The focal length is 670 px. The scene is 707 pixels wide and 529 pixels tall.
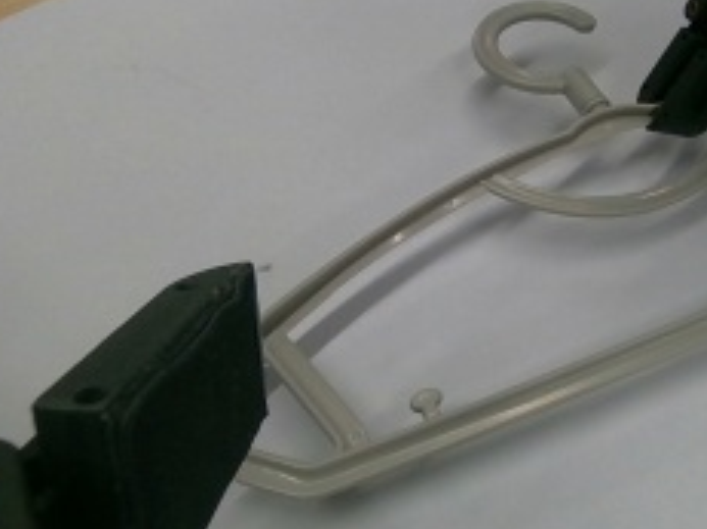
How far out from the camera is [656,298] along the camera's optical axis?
23.2 centimetres

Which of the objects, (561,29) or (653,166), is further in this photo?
(561,29)

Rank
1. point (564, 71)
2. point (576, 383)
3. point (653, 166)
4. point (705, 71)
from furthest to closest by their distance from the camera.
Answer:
point (564, 71), point (653, 166), point (705, 71), point (576, 383)

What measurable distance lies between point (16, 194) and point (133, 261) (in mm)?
71

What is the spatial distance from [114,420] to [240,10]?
1.164 ft

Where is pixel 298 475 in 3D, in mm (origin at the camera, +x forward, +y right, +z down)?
(208, -16, 64)

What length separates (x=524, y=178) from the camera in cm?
27.4

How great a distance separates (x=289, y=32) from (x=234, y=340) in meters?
0.31

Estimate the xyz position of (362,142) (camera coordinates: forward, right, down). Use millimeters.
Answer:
(303, 5, -55)

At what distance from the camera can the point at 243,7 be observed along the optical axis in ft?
1.26

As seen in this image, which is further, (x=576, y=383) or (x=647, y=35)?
(x=647, y=35)

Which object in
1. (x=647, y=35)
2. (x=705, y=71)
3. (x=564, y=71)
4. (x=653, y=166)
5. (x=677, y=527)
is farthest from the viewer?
(x=647, y=35)

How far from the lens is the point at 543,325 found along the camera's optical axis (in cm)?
23.1

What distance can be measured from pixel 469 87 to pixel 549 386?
166 millimetres

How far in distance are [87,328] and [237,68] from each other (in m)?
0.16

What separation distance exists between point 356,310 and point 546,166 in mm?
104

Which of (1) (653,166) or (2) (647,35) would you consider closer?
(1) (653,166)

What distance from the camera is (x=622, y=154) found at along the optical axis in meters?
0.28

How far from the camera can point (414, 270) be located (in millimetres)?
255

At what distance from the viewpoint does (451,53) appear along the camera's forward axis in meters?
0.34

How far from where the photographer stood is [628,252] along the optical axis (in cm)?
24.6

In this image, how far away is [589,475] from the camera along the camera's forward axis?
0.20 metres

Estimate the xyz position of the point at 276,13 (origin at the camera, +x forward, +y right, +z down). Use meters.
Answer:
(0.378, -0.041, -0.139)
